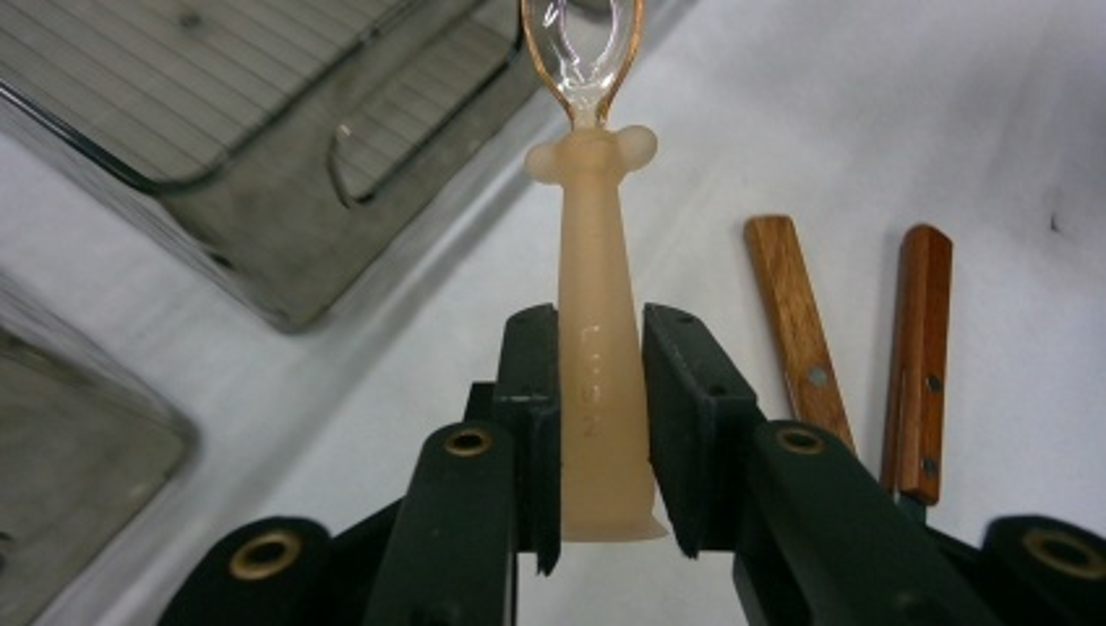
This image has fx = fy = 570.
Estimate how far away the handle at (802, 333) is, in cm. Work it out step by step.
Actual span ≈ 1.5 cm
Edge pixels: (777, 341), (822, 328)
Apparent span = √((822 - 777)² + (341 - 328)²) = 47 px
Distance = focal length · actual span / apparent span = 570 · 1.5 / 47 = 18.2 cm
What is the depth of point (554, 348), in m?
0.083
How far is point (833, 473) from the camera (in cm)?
6.1
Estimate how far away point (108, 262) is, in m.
0.181
